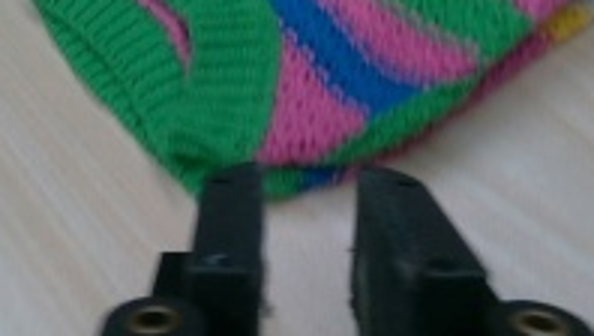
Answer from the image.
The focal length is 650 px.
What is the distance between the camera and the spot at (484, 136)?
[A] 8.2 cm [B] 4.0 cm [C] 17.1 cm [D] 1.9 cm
C

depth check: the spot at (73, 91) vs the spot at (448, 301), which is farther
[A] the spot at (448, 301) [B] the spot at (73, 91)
B

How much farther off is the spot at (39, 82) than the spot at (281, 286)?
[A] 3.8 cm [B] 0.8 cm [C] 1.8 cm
A

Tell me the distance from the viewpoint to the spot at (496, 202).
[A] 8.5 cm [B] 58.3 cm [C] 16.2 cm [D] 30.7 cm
C

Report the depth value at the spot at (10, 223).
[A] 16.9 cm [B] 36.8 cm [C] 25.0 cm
A

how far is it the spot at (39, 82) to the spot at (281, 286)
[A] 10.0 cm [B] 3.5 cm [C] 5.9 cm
A

